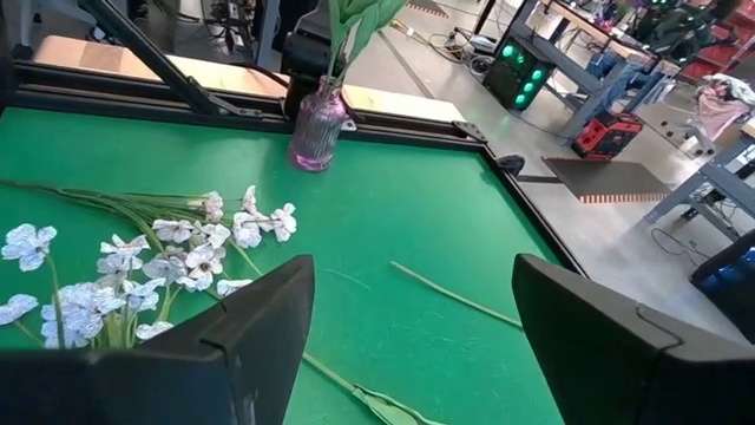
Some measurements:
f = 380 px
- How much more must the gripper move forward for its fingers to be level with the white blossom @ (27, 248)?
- 6.1 inches.
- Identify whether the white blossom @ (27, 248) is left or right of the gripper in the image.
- Left.
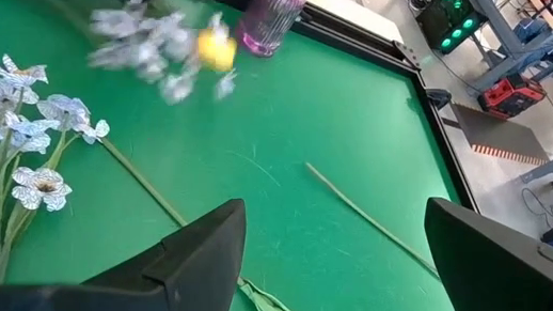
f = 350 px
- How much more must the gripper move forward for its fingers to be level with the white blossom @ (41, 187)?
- 4.6 inches.
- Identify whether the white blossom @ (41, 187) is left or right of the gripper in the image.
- Left.
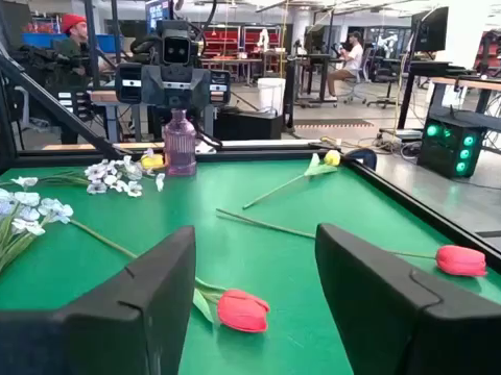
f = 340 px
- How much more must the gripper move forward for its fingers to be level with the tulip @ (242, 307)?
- 5.7 inches.
